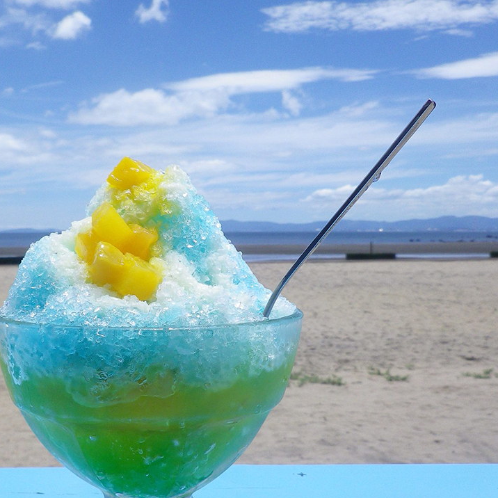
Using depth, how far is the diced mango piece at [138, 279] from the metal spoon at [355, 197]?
9.7 cm
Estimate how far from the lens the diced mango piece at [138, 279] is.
42.6 cm
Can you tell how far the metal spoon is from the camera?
41.4 cm
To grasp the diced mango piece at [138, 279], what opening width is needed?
1.6 cm
